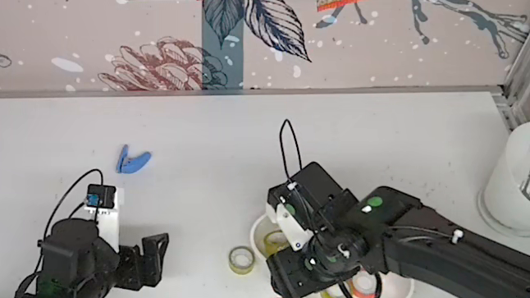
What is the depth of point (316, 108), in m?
1.216
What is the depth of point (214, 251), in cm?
98.3
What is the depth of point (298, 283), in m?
0.756
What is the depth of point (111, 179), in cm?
108.8
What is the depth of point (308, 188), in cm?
68.0
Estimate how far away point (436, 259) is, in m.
0.549
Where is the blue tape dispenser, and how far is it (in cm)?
(128, 163), 109.2 cm
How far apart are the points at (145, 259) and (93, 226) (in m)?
0.114
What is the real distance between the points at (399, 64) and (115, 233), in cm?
73.8
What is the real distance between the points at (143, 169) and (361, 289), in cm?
43.7
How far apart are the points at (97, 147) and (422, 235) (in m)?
0.706
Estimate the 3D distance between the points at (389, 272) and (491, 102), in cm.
77.3
